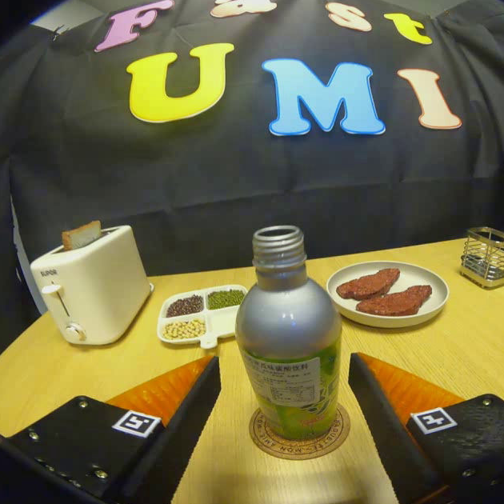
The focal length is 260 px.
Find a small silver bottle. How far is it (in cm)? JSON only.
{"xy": [290, 320], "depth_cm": 11.1}
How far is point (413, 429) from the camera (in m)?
0.06
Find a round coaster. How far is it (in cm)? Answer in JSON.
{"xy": [282, 448], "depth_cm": 15.0}
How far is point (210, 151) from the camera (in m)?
0.56
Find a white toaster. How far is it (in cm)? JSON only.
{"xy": [94, 284], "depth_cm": 27.7}
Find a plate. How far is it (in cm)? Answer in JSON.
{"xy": [414, 276], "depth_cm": 42.0}
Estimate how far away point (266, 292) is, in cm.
12.1
